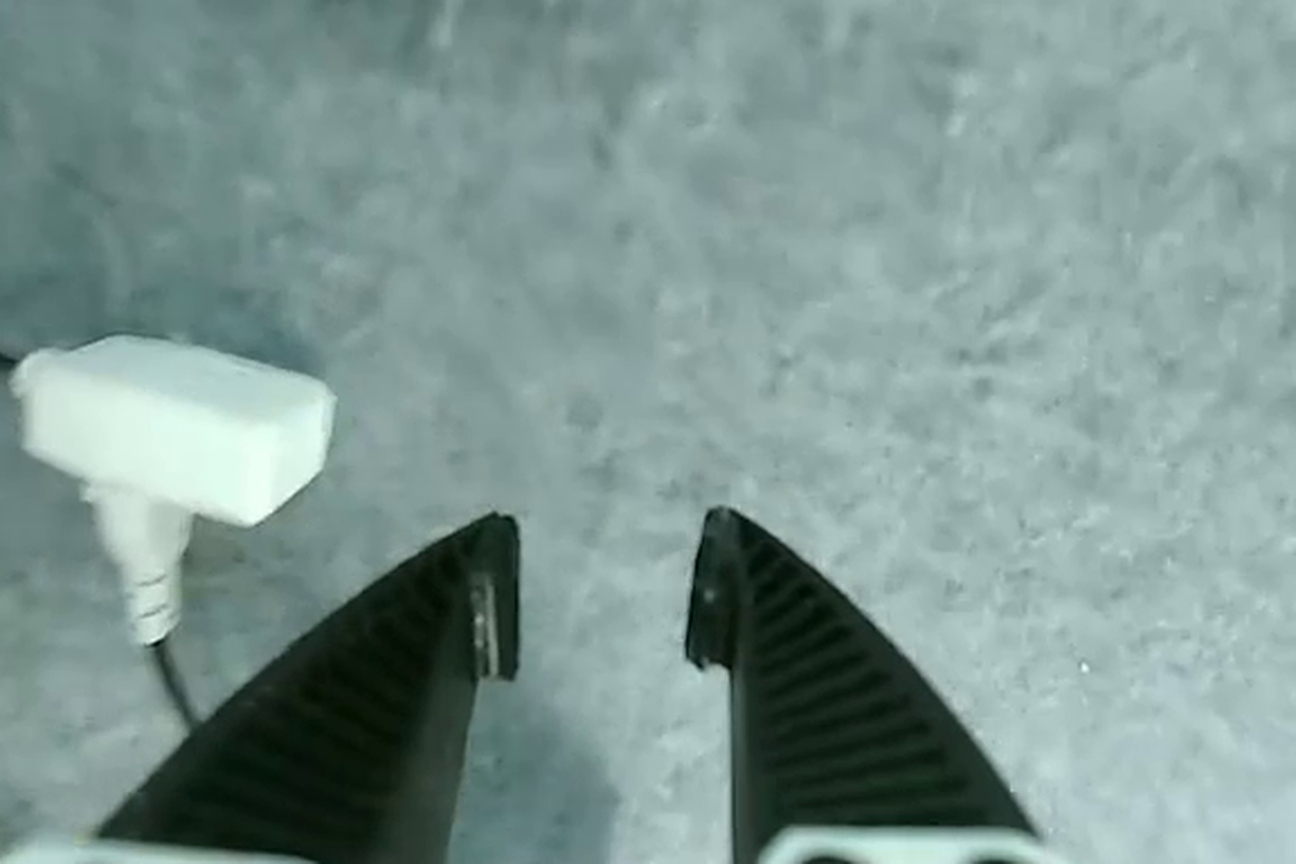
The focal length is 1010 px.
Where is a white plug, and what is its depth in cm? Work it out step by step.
Location: (169, 428)
Endpoints: (89, 501), (306, 376)
Apparent span = √((306 - 89)² + (501 - 376)²) = 250 px
Physical span ≈ 4.8 cm
Depth = focal length × physical span / apparent span = 1010 × 4.8 / 250 = 19.4 cm
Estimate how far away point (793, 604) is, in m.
0.108
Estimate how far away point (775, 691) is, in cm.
9.5
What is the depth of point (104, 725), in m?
0.239
